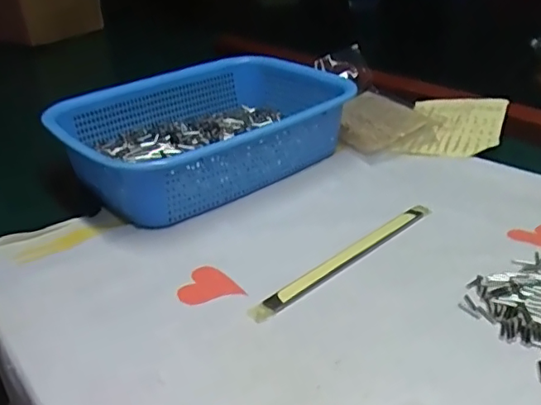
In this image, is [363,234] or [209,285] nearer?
[209,285]

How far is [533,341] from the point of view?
13.87 inches

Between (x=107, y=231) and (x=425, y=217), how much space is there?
0.915 ft

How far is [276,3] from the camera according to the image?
138.2 centimetres

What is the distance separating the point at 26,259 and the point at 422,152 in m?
0.39

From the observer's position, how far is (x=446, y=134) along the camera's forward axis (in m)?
0.60

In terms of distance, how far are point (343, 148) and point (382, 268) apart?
0.21m

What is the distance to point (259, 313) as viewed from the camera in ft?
1.28

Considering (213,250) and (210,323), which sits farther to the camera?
(213,250)

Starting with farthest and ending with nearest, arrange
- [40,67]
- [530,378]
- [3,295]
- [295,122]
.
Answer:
[40,67] → [295,122] → [3,295] → [530,378]

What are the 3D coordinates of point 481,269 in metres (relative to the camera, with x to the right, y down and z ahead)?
(0.155, 0.050, 0.415)

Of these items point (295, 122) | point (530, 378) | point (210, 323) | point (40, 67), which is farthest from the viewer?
point (40, 67)

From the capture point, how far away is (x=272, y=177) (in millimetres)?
546

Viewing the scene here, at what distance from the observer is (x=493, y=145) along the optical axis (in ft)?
1.86

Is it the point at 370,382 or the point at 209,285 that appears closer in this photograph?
the point at 370,382

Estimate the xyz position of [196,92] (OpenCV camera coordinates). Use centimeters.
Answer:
(-8.9, -13.2, 67.6)

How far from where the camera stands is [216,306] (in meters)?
0.40

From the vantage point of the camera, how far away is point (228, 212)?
51.5 cm

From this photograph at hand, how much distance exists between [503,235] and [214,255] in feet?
0.77

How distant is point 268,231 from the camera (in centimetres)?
47.8

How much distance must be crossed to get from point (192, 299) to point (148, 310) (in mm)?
32

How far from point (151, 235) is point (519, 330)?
0.30 m

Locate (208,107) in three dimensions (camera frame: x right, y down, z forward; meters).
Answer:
(-0.076, -0.116, 0.682)
